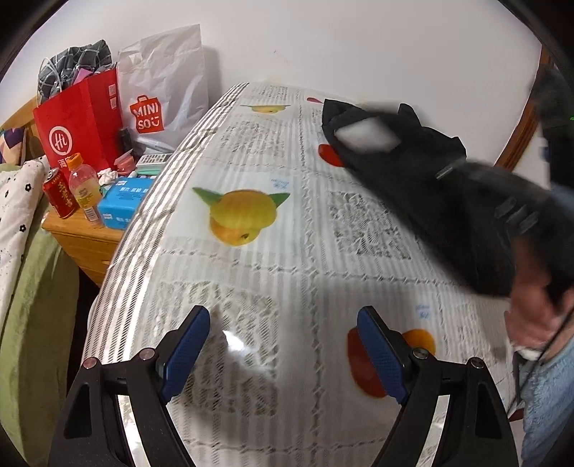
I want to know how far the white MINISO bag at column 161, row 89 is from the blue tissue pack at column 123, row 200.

26.1 centimetres

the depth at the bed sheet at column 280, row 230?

17.1 centimetres

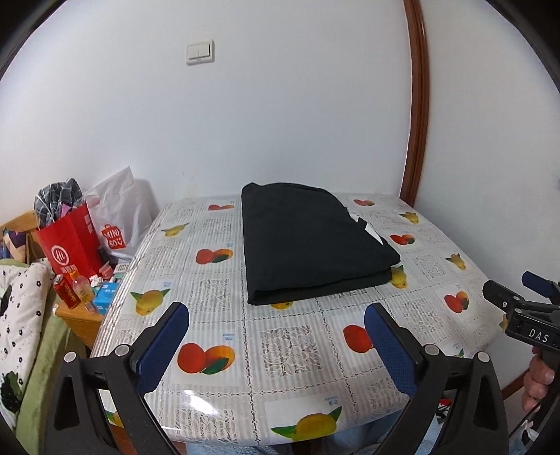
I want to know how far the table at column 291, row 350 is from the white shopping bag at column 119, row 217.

65.2 centimetres

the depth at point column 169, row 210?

64.1 centimetres

